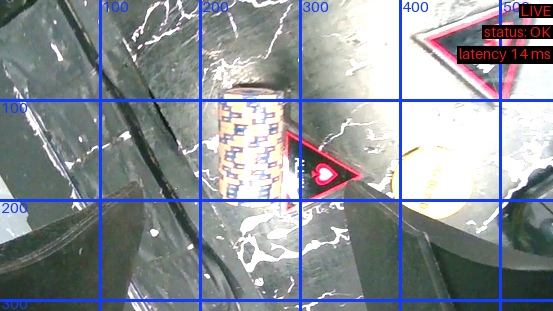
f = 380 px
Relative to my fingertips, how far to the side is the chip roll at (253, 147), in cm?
0.5 right

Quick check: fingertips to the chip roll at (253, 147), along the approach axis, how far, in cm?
5.6

